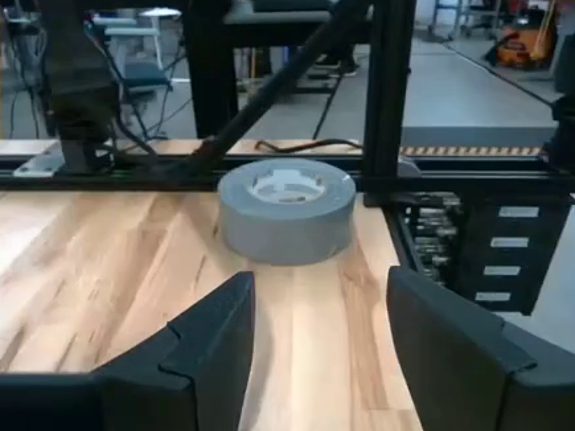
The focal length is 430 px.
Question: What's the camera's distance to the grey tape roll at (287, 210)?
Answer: About 395 mm.

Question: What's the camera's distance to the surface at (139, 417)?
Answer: About 39 mm.

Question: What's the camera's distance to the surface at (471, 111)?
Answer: About 3150 mm.

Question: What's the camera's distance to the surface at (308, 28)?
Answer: About 845 mm.

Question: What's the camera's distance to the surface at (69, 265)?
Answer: About 406 mm.

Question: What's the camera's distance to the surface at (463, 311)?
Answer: About 79 mm.

